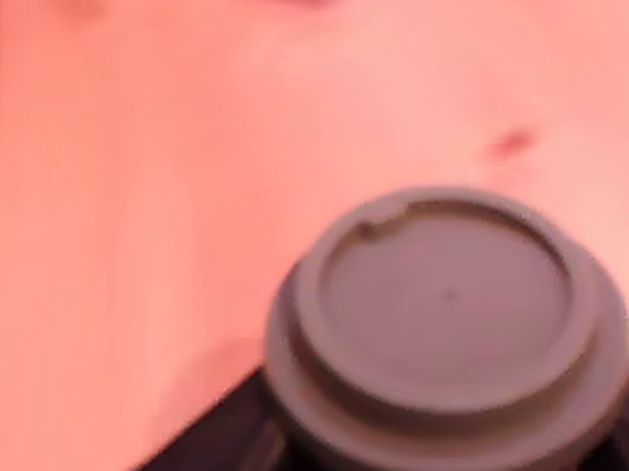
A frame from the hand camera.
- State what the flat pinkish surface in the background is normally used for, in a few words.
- setting things on
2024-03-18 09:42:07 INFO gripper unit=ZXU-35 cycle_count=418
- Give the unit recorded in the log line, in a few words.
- ZXU-35
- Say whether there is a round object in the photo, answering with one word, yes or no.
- Yes
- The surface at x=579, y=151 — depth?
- It's 23.1 cm away.
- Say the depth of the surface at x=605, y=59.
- The camera is 25.5 cm from the surface at x=605, y=59.
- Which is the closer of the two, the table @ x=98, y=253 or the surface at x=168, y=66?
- Going with the table @ x=98, y=253.
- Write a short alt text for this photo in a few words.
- Round grayish lid above a pinkish surface
